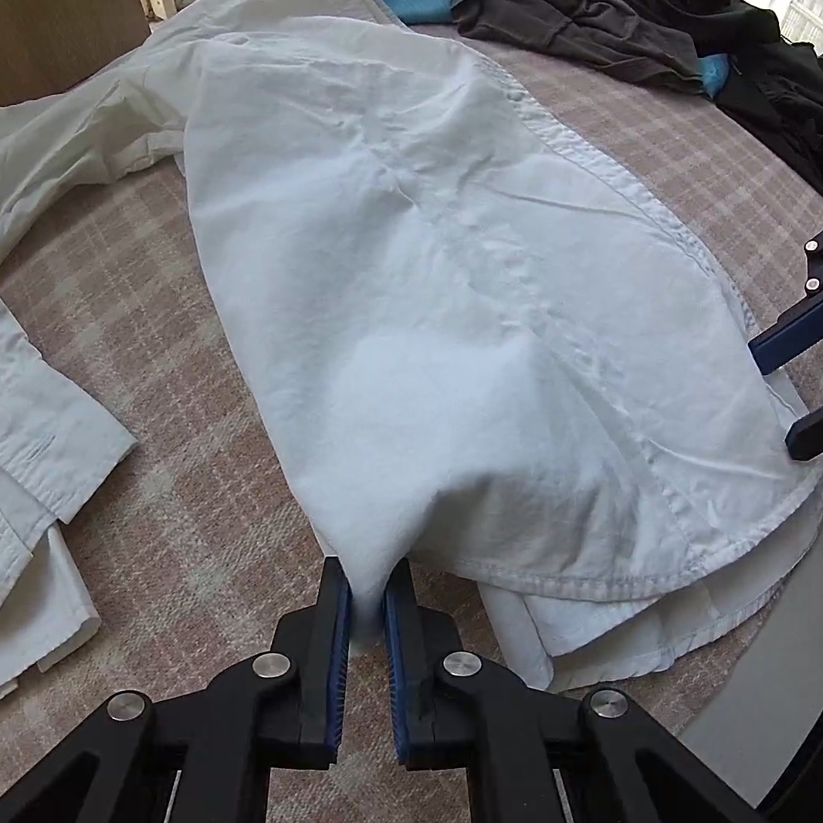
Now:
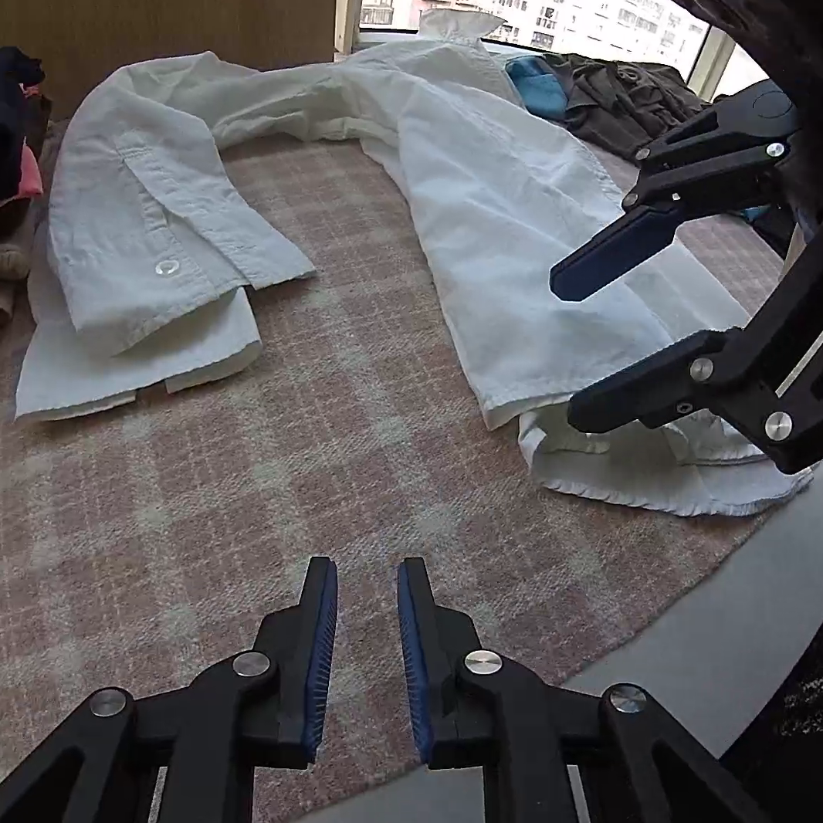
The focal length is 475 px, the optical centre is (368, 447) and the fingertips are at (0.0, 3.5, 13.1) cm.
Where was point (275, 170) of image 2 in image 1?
[76, 253]
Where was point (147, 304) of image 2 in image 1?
out of view
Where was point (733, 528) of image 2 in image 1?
[743, 635]
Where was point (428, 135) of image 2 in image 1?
[227, 154]
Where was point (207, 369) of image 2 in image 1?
[60, 648]
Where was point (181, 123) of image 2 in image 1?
out of view
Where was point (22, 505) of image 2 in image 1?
out of view
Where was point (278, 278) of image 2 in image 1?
[87, 490]
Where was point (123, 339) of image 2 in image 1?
out of view
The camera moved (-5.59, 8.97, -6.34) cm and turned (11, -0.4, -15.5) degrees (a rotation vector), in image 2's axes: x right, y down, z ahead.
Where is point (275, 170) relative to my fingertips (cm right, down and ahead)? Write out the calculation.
Same point in image 1: (76, 253)
Lens distortion: too large to triangulate
Depth ≈ 26.8 cm
Right of the camera ≈ -6.1 cm
Down from the camera ≈ -18.1 cm
Offset = (right, down, depth) - fingertips = (-6.1, -18.1, 26.8) - (0.0, 3.5, 13.1) = (-6.1, -21.6, 13.7) cm
Between the fingers? no
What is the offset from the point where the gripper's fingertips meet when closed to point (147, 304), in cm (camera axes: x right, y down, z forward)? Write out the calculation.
Same point in image 1: out of view, so can't triangulate
Depth ≈ 17.2 cm
Right of the camera ≈ -9.0 cm
Down from the camera ≈ -5.8 cm
Offset = (right, down, depth) - fingertips = (-9.0, -5.8, 17.2) - (0.0, 3.5, 13.1) = (-9.0, -9.3, 4.1) cm
Between the fingers? no
